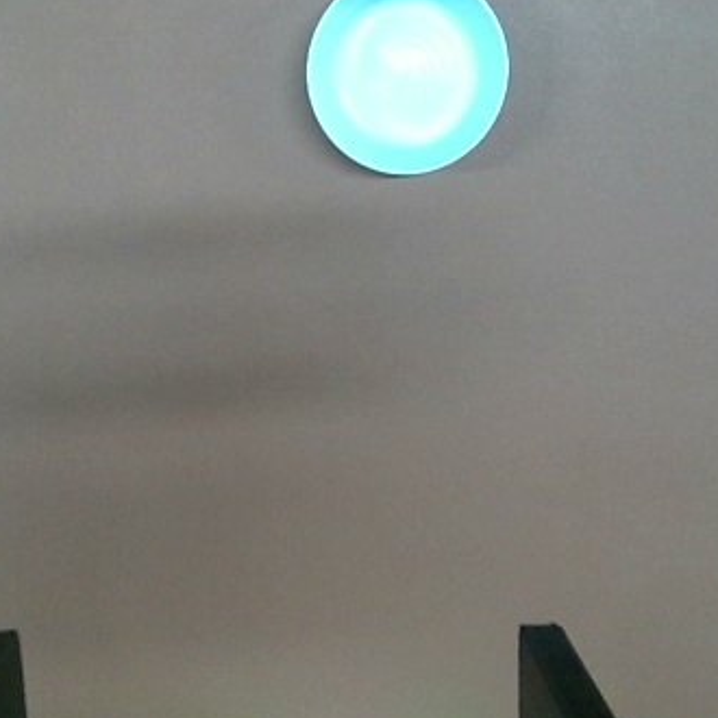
[request] If I'm the end effector, what's the offset to the blue bowl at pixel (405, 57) from my fingertips?
[reply] right: 6.4 cm / up: 19.1 cm / forward: 39.5 cm
